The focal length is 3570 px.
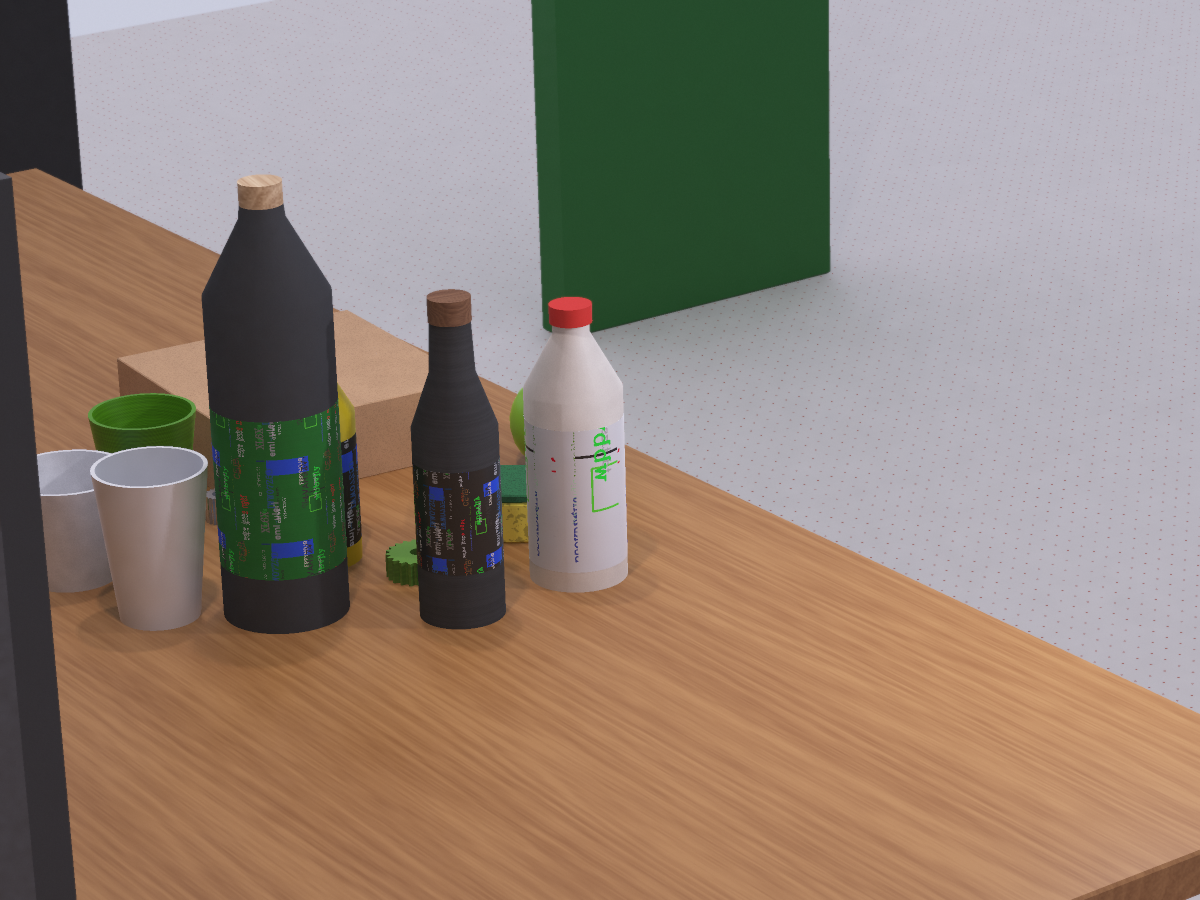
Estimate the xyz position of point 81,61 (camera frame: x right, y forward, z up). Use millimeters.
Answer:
(-1059, 7283, 793)

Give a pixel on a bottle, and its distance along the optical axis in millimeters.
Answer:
[575,459], 2470 millimeters

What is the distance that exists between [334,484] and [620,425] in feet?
0.67

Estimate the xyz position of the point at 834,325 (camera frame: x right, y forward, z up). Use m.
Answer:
(0.367, 5.579, 0.195)

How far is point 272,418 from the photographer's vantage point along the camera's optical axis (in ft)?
7.86

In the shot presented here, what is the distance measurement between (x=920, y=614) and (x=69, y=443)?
746 mm

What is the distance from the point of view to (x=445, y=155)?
6.55 m

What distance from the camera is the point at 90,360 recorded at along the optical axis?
3004mm

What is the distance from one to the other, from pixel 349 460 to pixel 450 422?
0.524 feet

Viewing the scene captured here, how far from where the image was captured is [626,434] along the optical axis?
16.888 feet

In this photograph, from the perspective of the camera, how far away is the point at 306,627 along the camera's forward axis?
2453 mm

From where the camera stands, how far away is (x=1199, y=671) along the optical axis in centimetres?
432.0

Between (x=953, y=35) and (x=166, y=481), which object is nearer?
(x=166, y=481)

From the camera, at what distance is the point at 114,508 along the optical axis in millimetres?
2426

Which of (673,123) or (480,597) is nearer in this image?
(480,597)

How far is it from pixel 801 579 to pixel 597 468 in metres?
0.17

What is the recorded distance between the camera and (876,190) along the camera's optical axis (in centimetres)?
626.3

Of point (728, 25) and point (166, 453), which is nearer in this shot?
point (166, 453)
